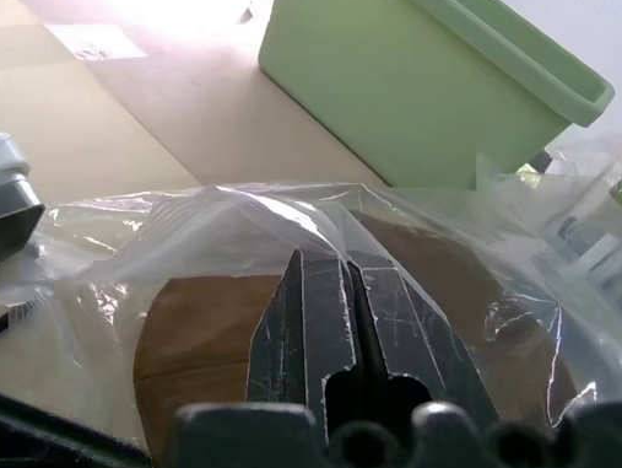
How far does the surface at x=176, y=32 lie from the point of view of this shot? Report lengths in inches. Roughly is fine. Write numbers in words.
fifteen inches

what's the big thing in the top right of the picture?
a light green plastic bin

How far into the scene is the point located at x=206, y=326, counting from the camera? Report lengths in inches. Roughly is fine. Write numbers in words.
six inches

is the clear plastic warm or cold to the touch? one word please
unknown

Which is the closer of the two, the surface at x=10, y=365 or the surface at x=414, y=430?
the surface at x=414, y=430

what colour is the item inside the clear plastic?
it's brown.

